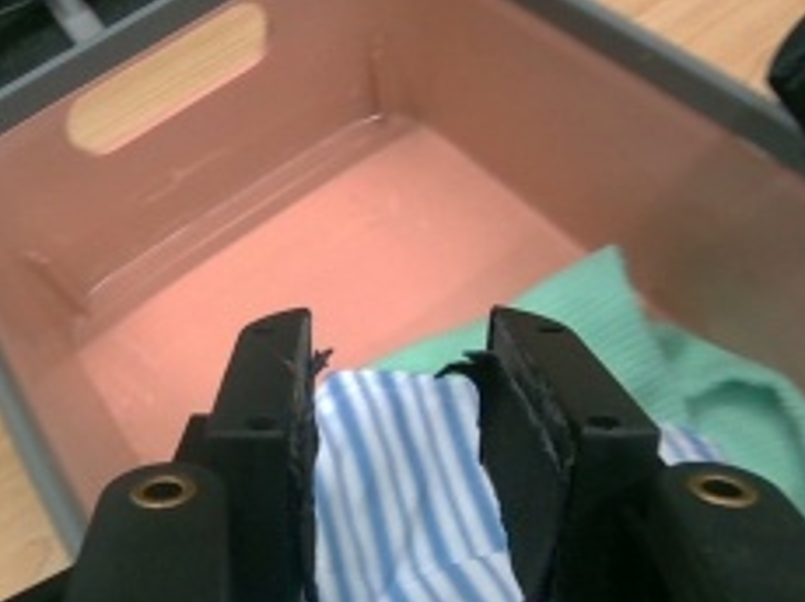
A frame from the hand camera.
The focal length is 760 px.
**Question:** Calculate the distance from the blue-and-white striped cloth at x=400, y=544 to the slot handle at x=166, y=78. [metres] Format: JSON
**Answer:** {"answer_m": 0.184}

**Question:** How wide do my fingers need to spread to hold the slot handle at x=166, y=78 in metres? Format: JSON
**Answer:** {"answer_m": 0.021}

**Question:** Which of the blue-and-white striped cloth at x=400, y=544 and the slot handle at x=166, y=78 is the camera farther from? Format: JSON
**Answer:** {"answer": "slot handle"}

**Question:** What's your best estimate of how long the slot handle at x=166, y=78 is in metres? Format: JSON
**Answer:** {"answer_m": 0.086}

